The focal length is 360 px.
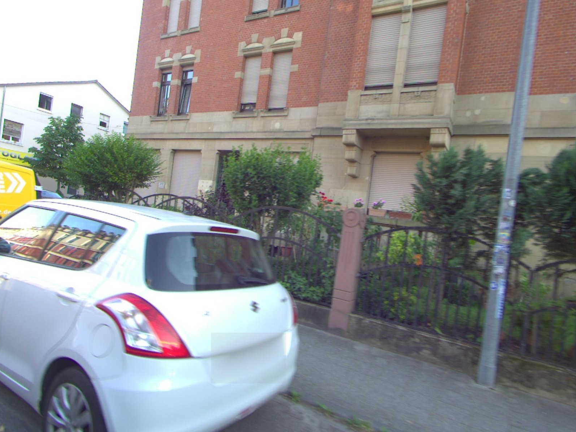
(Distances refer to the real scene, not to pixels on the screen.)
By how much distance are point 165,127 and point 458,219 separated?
14.2 m

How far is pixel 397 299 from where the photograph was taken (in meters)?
4.75

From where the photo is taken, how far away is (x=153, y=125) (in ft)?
53.8

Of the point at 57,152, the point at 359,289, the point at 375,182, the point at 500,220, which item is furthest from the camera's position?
the point at 57,152

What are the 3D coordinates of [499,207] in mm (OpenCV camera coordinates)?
(2564, -98, 4350)

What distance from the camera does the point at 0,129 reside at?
1089 inches

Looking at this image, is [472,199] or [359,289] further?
[359,289]

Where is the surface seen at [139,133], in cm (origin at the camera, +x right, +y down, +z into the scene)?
(-703, -373, 1684)

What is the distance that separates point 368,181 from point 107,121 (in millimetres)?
32804

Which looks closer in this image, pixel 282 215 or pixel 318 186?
pixel 282 215

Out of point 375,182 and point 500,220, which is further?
point 375,182

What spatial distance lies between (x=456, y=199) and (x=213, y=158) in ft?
37.3

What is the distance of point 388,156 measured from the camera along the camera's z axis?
10.8 meters

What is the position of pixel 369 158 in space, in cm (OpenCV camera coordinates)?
(246, -168, 1085)

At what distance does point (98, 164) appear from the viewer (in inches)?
300

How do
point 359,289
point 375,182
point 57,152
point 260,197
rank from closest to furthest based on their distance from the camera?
point 359,289
point 260,197
point 375,182
point 57,152

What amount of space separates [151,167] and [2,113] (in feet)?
92.2

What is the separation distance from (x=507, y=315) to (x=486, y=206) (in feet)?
4.11

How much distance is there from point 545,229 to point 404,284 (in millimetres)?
1740

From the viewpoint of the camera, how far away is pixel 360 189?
1094 centimetres

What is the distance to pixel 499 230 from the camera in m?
4.34

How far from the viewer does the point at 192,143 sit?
15.0 metres

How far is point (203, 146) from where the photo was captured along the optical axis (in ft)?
48.4
